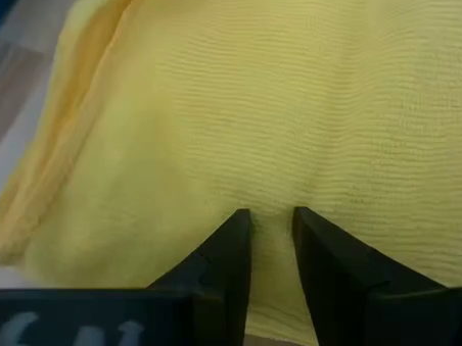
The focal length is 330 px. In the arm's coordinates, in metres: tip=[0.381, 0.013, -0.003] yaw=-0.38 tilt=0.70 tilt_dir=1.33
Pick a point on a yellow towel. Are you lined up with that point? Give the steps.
Yellow towel: pixel (347, 96)
Where the gripper would land if lowered straight down: (270, 224)
Offset right in the image: about 0.030 m
Offset up in the image: about 0.047 m
Image right, in the arm's axes = (cos(yaw), sin(yaw)) = (cos(-0.38), sin(-0.38)) = (0.929, -0.371)
Image up, in the arm's axes = (-sin(yaw), cos(yaw)) = (0.371, 0.929)
Move = offset right * image right + offset up * image up = 0.030 * (0.929, -0.371) + 0.047 * (0.371, 0.929) = (0.045, 0.033) m
New position = tip + move = (0.381, 0.013) + (0.045, 0.033) = (0.426, 0.046) m
Length of the move = sqrt(0.045^2 + 0.033^2) = 0.056 m
Lined up (within 0.02 m)? 0.056 >= 0.02, so no
